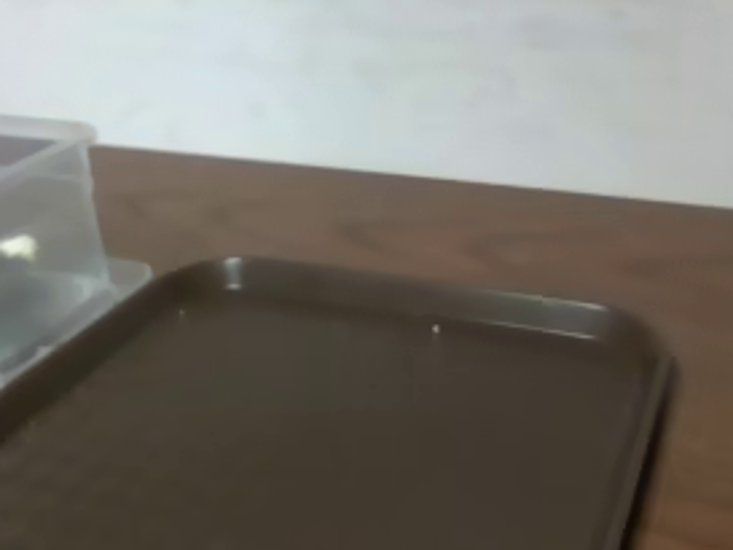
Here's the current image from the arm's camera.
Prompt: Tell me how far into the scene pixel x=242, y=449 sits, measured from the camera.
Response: 39.2 centimetres

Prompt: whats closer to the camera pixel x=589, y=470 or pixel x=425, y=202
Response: pixel x=589, y=470

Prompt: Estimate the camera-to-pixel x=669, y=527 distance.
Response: 32.2 centimetres

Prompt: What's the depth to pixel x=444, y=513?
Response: 34.1 centimetres

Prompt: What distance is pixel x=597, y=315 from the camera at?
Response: 44.0 centimetres

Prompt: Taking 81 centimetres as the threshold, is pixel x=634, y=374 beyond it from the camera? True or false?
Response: false

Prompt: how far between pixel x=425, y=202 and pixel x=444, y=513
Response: 32.1 centimetres

